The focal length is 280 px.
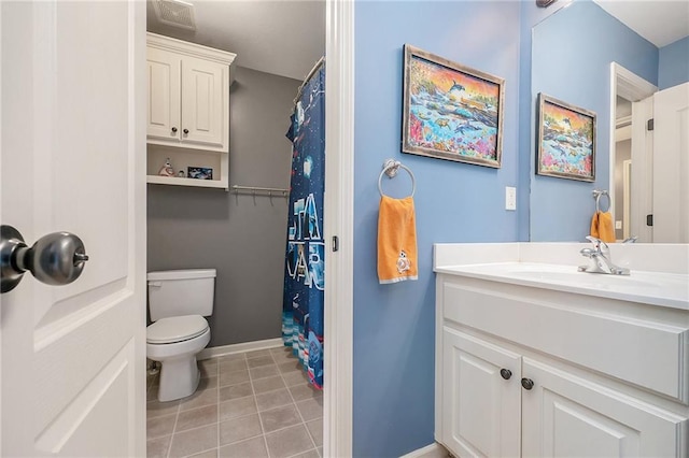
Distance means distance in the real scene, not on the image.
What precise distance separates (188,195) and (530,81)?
236 cm

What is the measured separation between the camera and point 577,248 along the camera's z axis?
4.17ft

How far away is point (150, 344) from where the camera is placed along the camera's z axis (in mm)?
1552

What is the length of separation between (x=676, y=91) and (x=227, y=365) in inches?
112

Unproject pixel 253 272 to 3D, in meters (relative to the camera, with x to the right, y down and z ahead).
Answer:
(-0.79, 0.38, 2.39)

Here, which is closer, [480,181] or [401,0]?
[401,0]

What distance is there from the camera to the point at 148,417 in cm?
150

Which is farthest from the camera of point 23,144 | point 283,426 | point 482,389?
point 283,426

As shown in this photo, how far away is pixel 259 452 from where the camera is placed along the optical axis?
128cm

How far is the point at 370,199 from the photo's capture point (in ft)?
3.61

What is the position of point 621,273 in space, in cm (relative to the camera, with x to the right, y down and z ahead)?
(108, 17, 107)

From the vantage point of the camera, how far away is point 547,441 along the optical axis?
84 centimetres

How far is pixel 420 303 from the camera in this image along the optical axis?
3.95 ft

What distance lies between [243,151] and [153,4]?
40.0 inches

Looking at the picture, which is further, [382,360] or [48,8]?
[382,360]

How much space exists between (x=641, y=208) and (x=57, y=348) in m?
1.72

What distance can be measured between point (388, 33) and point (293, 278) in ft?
5.22

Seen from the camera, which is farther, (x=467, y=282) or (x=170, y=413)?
(x=170, y=413)

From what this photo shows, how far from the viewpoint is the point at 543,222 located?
4.64 ft

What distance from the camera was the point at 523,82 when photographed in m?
1.46

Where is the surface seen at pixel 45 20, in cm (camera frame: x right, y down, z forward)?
(-34, -24, 32)

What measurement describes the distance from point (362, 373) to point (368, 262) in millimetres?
436

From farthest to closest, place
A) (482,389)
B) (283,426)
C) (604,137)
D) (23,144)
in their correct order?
1. (283,426)
2. (604,137)
3. (482,389)
4. (23,144)
